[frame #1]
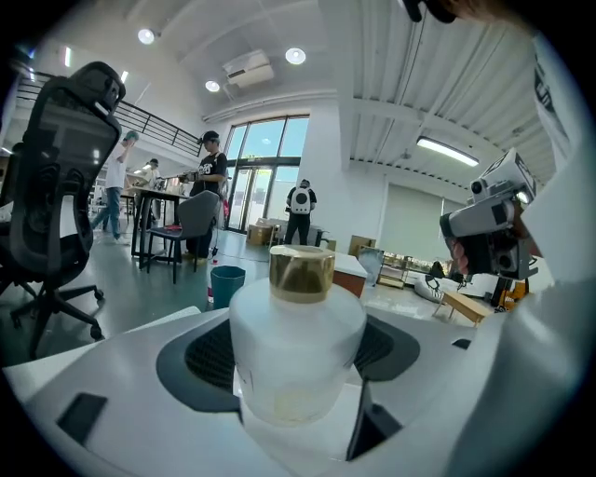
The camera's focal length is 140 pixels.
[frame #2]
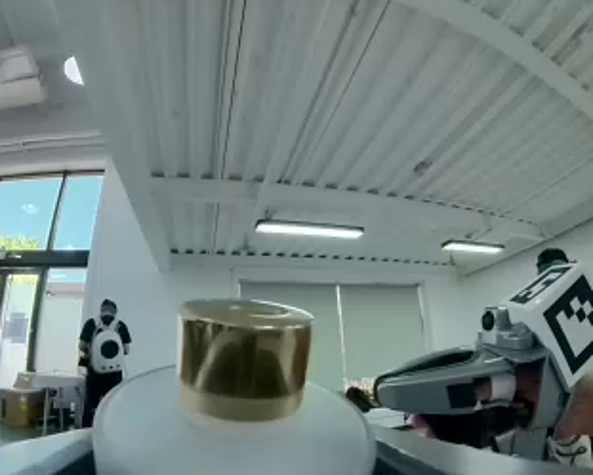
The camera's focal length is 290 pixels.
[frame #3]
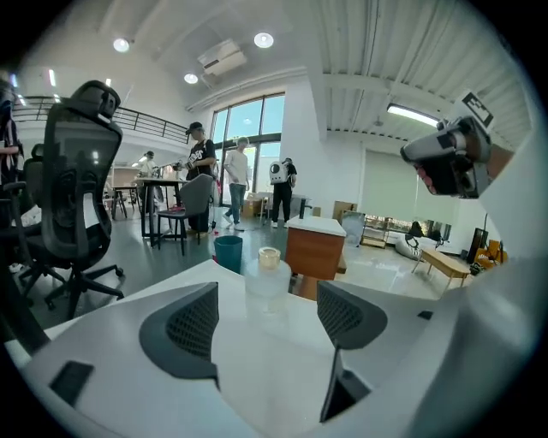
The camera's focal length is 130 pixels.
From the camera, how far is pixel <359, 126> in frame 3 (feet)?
About 7.6 ft.
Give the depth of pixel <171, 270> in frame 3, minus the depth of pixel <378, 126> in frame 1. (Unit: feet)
-2.9 ft.
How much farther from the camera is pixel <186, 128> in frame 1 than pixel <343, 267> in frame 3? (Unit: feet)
7.0 ft.
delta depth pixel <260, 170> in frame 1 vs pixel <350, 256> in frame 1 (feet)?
About 10.2 ft.
